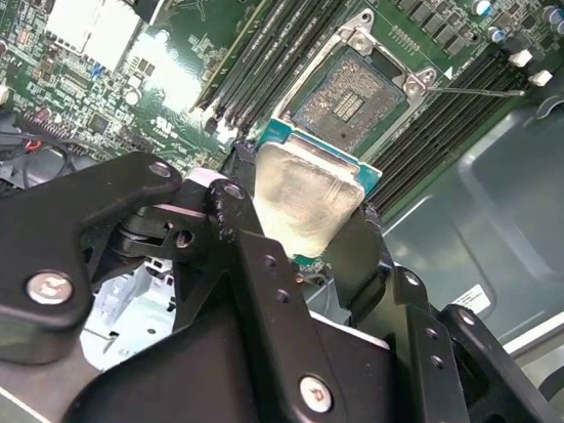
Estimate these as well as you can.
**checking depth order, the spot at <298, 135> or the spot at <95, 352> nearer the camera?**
spot at <298, 135>

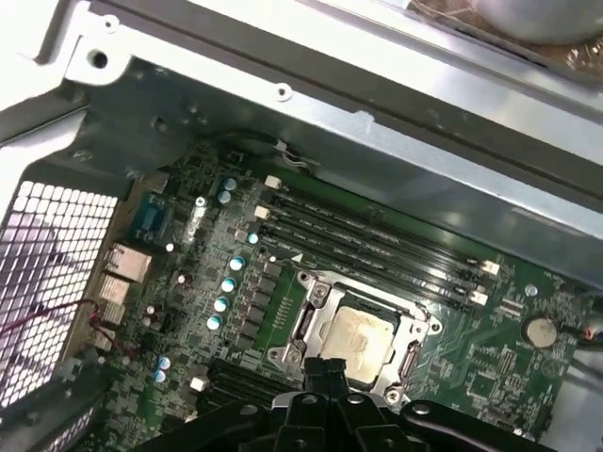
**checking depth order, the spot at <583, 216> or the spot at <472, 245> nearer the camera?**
spot at <583, 216>

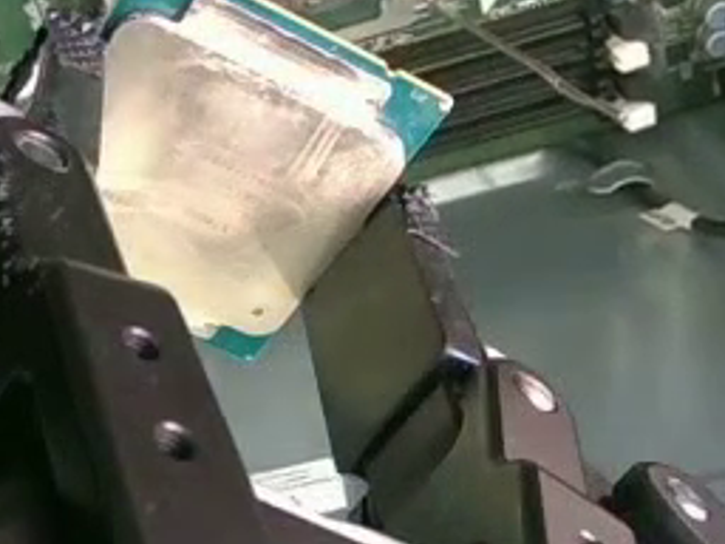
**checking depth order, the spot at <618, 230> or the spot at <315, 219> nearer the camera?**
spot at <315, 219>

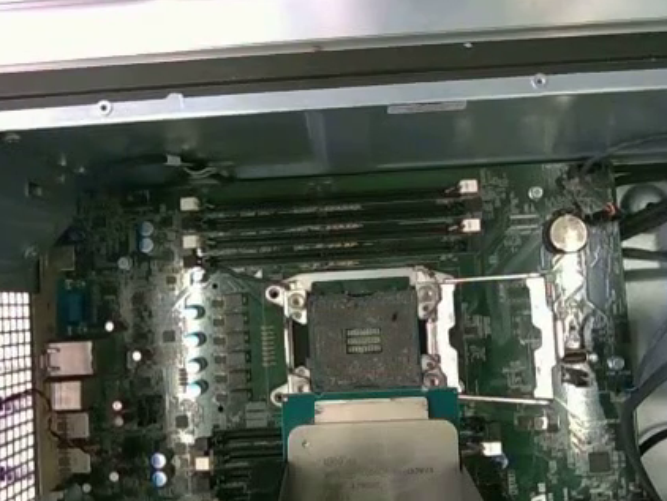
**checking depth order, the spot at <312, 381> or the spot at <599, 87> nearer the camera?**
spot at <599, 87>

